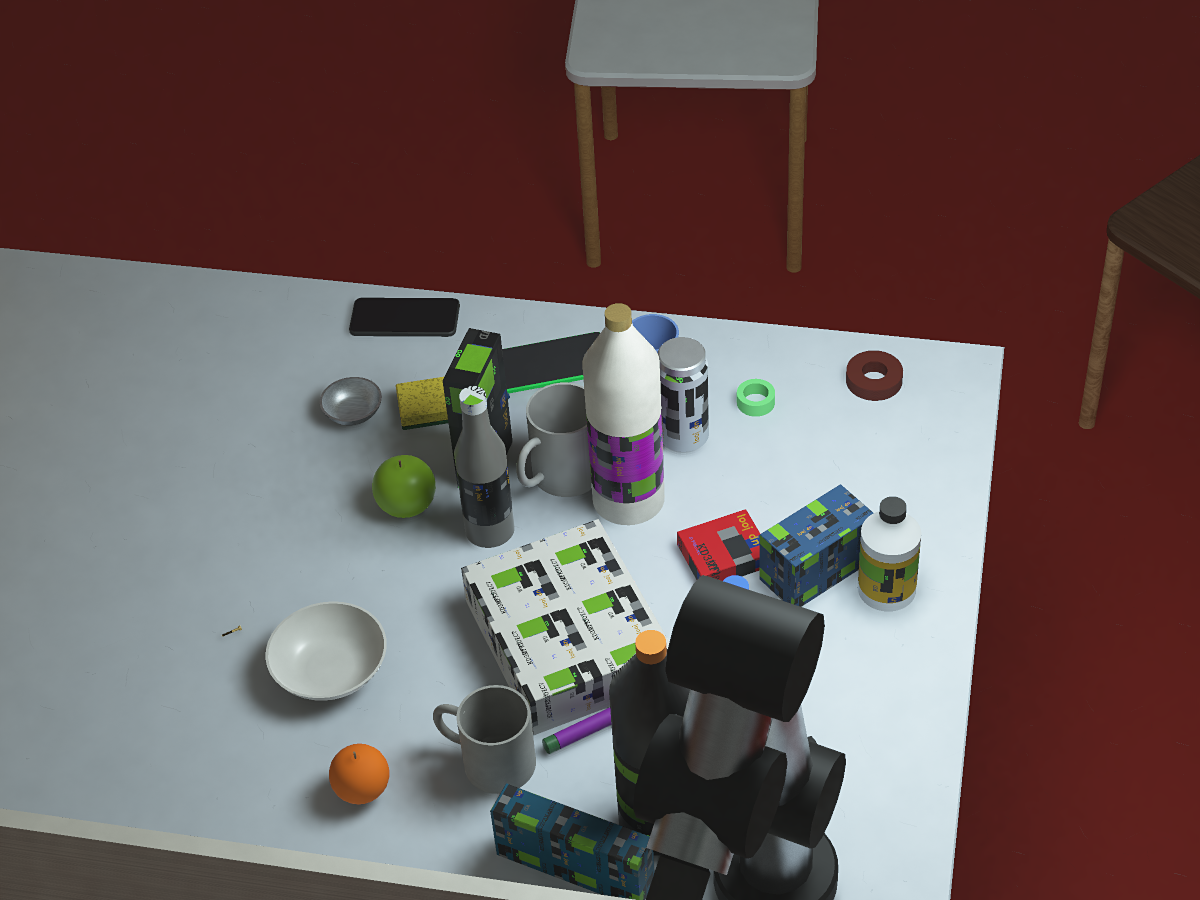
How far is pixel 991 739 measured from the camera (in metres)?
3.375

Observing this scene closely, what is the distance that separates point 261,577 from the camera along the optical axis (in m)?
2.603

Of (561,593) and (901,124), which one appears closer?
(561,593)

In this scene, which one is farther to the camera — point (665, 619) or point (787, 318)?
point (787, 318)

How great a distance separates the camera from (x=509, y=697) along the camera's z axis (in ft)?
7.777

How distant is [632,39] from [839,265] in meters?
0.602

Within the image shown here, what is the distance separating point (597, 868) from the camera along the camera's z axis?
2249 mm

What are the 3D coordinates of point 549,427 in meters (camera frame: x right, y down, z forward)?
(-0.062, -0.028, 2.691)

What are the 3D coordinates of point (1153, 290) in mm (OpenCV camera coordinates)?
(1023, -295, 4037)

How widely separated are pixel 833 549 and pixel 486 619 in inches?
15.91

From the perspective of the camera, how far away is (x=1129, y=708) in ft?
11.163

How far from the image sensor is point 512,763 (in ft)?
7.687

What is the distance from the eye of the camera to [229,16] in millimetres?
4762

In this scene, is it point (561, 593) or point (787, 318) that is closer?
point (561, 593)

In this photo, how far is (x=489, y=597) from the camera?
2485mm

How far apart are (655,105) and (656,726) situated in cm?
253.3

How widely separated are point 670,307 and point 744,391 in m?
1.328
